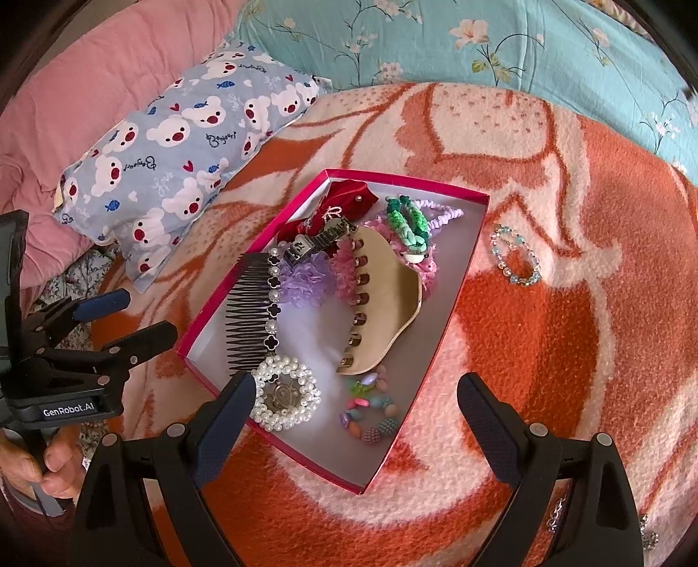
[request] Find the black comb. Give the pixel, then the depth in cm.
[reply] (247, 310), 21.5 cm
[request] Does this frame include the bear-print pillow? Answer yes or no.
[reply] yes
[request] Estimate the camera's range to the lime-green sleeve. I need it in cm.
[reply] This image doesn't seem to have a lime-green sleeve in it.
